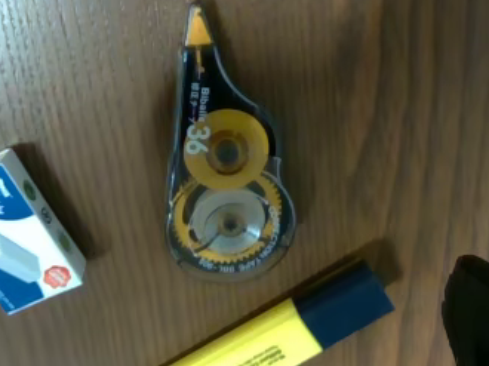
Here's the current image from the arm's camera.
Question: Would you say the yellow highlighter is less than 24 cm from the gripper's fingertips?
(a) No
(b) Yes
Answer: b

